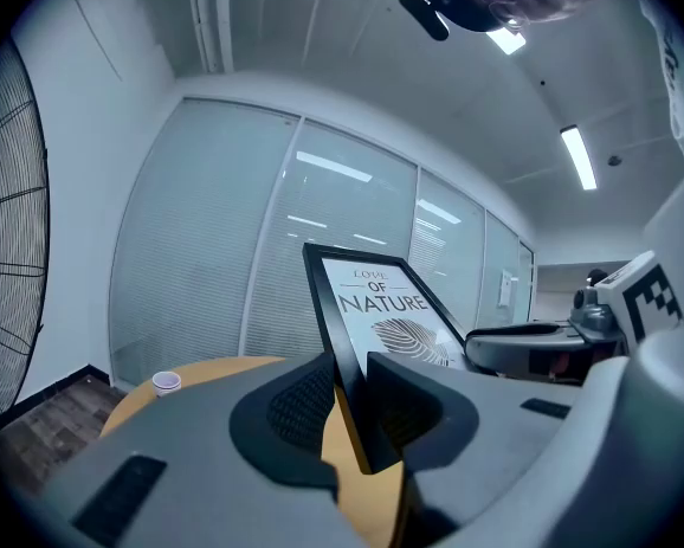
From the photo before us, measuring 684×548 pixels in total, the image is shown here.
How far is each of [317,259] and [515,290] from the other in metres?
3.248

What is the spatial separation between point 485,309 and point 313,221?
214.5 centimetres

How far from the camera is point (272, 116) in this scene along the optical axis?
107.2cm

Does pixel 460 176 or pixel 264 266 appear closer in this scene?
pixel 264 266

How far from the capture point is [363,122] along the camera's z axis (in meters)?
1.300

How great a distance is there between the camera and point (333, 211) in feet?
4.037

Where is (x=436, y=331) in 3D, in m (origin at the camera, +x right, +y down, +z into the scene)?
(0.084, 0.053, 0.145)

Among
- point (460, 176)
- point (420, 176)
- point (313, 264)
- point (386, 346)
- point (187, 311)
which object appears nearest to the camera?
point (386, 346)

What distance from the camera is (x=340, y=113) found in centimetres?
123.2

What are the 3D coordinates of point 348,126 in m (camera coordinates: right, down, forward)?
(0.042, -1.272, 1.257)

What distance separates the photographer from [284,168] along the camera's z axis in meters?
1.118

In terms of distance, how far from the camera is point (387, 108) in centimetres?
137.5

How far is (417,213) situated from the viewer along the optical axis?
144.1cm

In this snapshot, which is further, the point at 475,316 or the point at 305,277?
the point at 475,316

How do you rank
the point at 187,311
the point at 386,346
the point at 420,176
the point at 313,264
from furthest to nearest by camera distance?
the point at 420,176 > the point at 187,311 > the point at 313,264 > the point at 386,346

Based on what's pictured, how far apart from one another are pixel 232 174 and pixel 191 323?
1021mm

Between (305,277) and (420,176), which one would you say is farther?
(420,176)

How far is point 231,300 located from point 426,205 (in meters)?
1.742

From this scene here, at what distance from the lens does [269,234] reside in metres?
1.106

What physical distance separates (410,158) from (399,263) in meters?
1.724

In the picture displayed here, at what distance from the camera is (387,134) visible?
1371mm

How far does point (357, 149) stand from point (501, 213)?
7.353 feet

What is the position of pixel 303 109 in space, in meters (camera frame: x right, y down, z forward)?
(-0.338, -1.360, 1.139)
